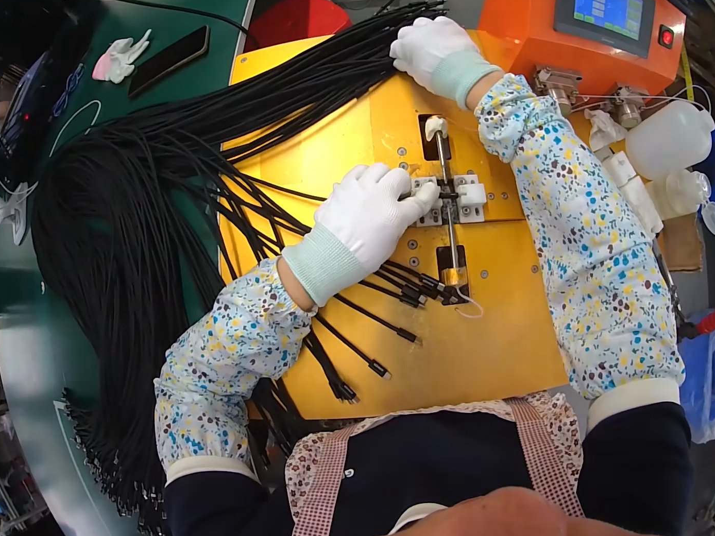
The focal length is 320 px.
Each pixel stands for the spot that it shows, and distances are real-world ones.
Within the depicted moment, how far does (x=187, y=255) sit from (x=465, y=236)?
0.313 metres

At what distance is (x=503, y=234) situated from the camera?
12.27 inches

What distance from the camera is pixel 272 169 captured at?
33.7 cm

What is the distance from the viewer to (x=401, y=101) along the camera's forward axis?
1.079 ft

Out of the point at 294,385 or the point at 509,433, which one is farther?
the point at 294,385

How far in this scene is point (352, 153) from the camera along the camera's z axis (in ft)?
1.077

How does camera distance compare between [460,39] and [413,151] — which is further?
[413,151]

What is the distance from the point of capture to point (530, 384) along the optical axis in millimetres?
300

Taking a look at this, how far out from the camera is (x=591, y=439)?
0.147m

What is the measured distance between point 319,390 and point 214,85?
16.24 inches

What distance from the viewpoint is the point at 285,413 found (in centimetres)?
32.3

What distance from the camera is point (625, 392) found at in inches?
5.52

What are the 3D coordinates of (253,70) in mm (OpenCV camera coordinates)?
(-146, -264, 350)

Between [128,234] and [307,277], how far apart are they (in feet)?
0.879

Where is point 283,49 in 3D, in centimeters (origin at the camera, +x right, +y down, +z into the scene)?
(-10.9, -29.7, 34.9)

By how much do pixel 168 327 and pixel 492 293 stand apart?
363 millimetres

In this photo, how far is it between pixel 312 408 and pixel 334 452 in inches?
2.94

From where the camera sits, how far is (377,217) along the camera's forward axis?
0.231 m

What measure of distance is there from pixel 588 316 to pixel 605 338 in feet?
0.113

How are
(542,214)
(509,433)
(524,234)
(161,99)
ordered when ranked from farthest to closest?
(161,99), (524,234), (542,214), (509,433)

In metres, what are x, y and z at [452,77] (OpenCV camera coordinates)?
(0.082, -0.177, 0.243)

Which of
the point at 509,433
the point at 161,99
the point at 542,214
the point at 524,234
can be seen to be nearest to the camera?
the point at 509,433

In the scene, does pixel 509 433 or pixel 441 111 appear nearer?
pixel 509 433
